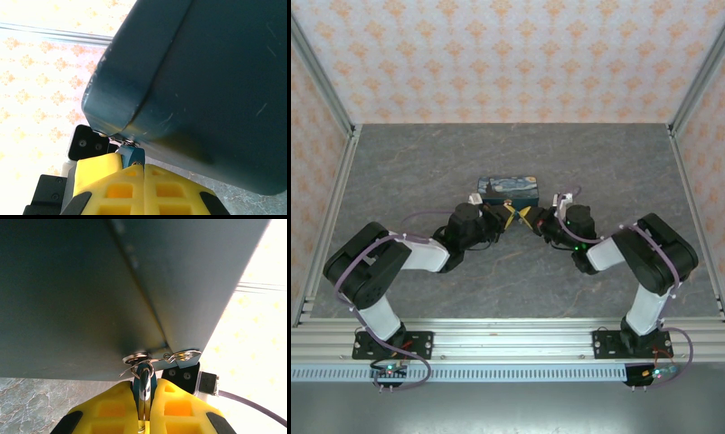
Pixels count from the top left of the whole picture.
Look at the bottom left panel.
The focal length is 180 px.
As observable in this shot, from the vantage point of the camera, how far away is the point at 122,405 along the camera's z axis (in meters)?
0.07

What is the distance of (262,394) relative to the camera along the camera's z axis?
59.2 centimetres

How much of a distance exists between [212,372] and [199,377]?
1.664 ft

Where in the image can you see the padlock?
[144,375]

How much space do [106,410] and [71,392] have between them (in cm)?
14.2

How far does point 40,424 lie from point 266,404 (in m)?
0.68

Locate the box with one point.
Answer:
(67, 286)

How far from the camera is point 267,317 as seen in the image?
0.66 metres

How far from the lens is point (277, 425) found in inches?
21.96

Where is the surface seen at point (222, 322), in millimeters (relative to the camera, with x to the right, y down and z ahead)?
(325, -17, 698)

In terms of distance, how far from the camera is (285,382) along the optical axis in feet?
1.93

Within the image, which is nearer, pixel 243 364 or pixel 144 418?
pixel 144 418

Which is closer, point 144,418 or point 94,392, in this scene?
point 144,418

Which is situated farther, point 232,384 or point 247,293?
point 247,293

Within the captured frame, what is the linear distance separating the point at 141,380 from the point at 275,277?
0.76 metres

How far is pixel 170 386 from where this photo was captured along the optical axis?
0.08 meters

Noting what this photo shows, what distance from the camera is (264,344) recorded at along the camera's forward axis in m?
0.64

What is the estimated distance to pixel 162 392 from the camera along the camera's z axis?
0.08m

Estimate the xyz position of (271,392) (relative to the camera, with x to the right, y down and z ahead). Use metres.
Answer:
(0.439, 0.222, 0.587)
